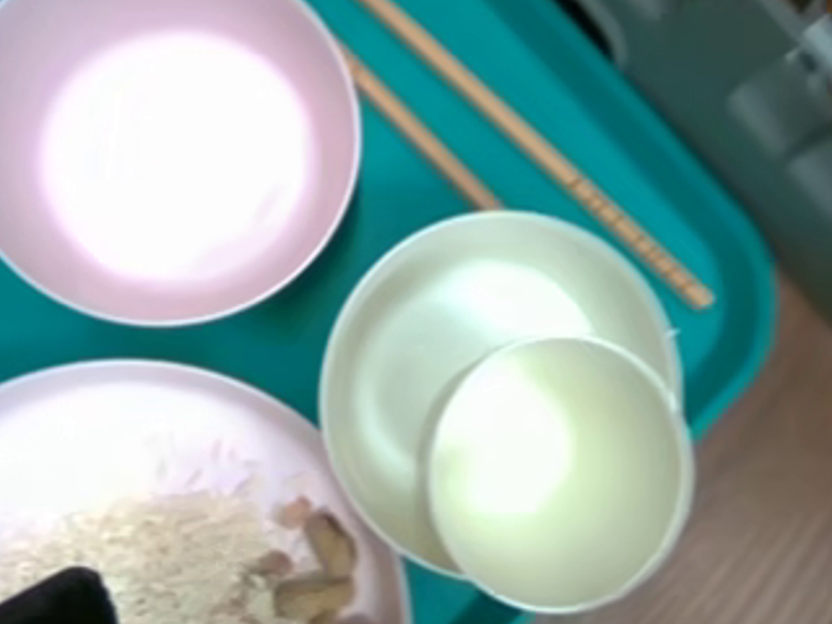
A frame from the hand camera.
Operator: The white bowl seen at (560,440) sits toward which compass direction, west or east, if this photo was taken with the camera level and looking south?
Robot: west
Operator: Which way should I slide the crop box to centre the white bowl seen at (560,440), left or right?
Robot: right
